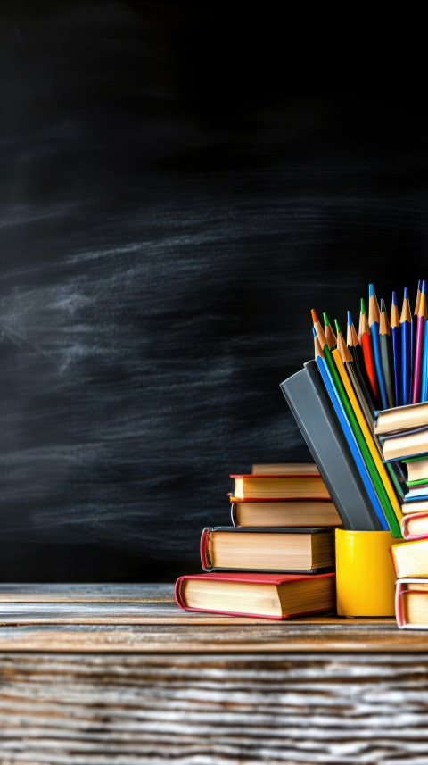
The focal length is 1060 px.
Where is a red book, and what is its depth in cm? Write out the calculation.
Position in the image: (258, 594)
Edge pixels: (176, 593), (334, 594)
Apparent size = sqrt((334 - 176)^2 + (594 - 593)^2) = 158 px
True size: about 9.8 cm
Depth = focal length * true size / apparent size = 1060 * 9.8 / 158 = 65.7 cm
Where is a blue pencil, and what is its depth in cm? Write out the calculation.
Position in the image: (349, 431)
Edge pixels: (313, 329), (386, 529)
Apparent size = sqrt((386 - 313)^2 + (529 - 329)^2) = 213 px
True size: about 13.5 cm
Depth = focal length * true size / apparent size = 1060 * 13.5 / 213 = 67.2 cm
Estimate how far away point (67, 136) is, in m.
0.864
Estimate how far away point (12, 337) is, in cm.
85.8
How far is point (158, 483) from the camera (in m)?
0.828
